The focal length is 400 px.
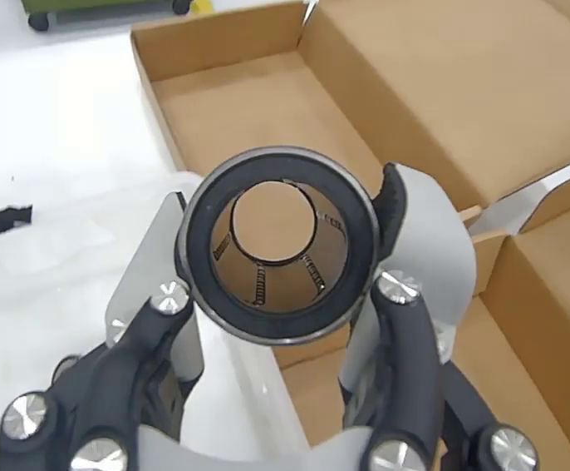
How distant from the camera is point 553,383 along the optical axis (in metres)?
0.296

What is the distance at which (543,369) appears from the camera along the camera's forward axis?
302mm

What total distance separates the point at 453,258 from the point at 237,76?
0.416 meters

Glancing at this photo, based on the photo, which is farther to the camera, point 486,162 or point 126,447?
point 486,162

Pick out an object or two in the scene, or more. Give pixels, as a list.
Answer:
- sleeve (267, 285)

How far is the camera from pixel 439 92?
1.198ft

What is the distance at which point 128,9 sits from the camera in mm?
1407

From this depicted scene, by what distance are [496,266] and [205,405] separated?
245 millimetres

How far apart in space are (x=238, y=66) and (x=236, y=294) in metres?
0.416

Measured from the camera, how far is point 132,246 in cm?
31.1

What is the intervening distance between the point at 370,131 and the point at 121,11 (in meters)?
1.425

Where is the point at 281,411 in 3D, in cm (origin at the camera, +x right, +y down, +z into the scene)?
(-0.3, 8.9, 20.8)

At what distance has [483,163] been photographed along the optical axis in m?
0.332

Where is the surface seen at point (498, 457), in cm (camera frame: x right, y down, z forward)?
(3.7, 3.8, 7.1)

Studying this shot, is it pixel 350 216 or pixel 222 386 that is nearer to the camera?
pixel 350 216

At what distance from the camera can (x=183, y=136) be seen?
15.76 inches

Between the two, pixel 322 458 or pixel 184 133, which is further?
pixel 184 133

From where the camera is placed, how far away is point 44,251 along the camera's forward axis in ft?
0.893
